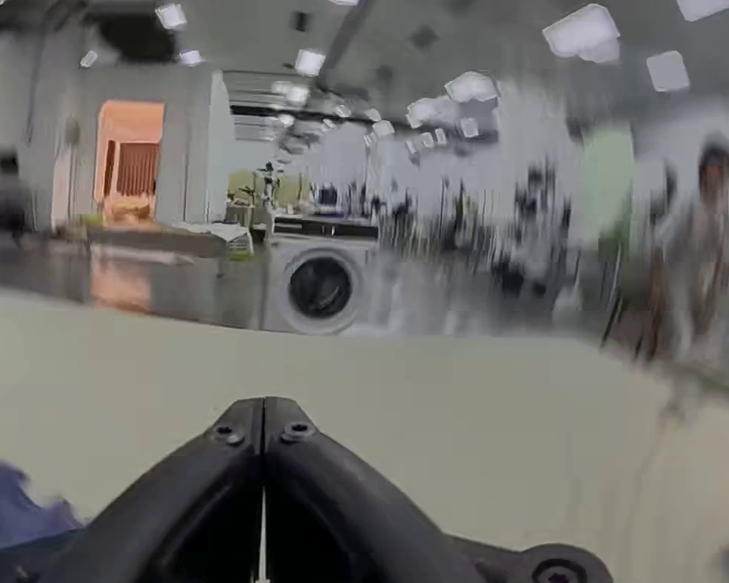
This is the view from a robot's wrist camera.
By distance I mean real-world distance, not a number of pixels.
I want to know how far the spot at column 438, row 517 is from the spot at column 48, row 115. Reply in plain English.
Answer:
approx 713 centimetres
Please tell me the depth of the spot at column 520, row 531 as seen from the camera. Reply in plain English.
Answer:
Approximately 58 centimetres.
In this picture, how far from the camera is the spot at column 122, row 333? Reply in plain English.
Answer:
97 centimetres.
